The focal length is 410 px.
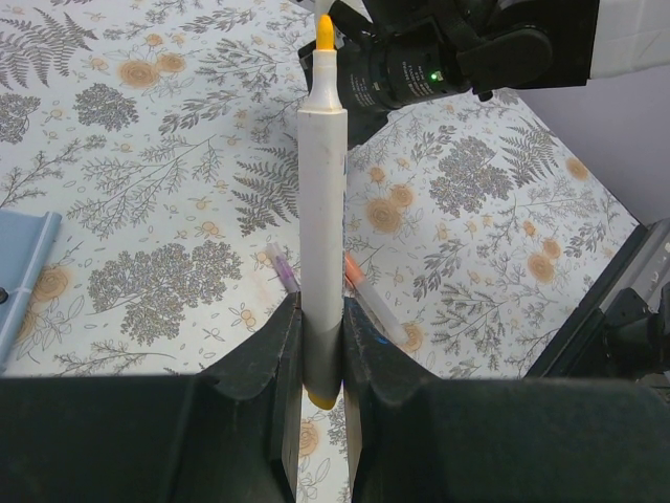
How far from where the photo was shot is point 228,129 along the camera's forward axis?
1.496 feet

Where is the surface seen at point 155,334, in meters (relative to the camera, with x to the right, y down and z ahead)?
(-0.145, 0.067, 0.347)

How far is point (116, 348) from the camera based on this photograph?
333 mm

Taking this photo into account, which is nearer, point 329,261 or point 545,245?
point 329,261

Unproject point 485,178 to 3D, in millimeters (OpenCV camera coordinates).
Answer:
(214, -103, 553)

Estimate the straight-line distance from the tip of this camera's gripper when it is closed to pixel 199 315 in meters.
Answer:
0.24

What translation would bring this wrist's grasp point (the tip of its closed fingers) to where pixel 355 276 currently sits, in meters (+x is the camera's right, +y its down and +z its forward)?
(0.030, 0.003, 0.258)

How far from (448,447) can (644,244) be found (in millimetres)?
739

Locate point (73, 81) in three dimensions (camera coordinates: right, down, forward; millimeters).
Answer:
(-263, -180, 421)

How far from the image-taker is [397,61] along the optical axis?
0.31 metres

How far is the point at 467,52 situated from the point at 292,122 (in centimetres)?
26.1

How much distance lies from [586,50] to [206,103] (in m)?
0.37

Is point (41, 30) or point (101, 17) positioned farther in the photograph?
point (101, 17)

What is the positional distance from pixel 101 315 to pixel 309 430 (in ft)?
0.66

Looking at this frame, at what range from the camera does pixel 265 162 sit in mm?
453

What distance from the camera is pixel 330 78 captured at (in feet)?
0.32

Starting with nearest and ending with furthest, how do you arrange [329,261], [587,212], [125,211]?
[329,261], [125,211], [587,212]

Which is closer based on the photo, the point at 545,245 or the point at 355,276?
the point at 355,276

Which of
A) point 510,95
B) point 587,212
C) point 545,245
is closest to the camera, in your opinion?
point 545,245

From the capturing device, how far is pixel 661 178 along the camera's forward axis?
0.62 m

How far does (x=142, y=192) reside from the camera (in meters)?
0.40

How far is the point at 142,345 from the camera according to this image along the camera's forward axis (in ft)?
1.12

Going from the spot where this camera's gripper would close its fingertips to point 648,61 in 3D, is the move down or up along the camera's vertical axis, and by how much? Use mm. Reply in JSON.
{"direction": "up", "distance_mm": 131}

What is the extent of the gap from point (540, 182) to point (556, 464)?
2.096ft

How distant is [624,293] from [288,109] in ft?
1.63

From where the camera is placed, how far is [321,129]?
9.7cm

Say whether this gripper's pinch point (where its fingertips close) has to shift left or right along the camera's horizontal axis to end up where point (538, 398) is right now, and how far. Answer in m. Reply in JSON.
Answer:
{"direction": "right", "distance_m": 0.019}
